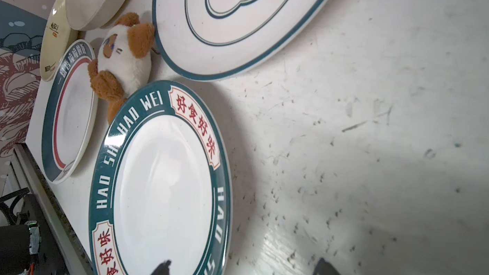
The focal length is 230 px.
Which side of the brown-and-white plush toy would you tap to send it away from the middle of the picture, right or left?
a) left b) right
b)
If you stood in front of the camera looking at it, would the brown-and-white plush toy be on your right?
a) no b) yes
b)
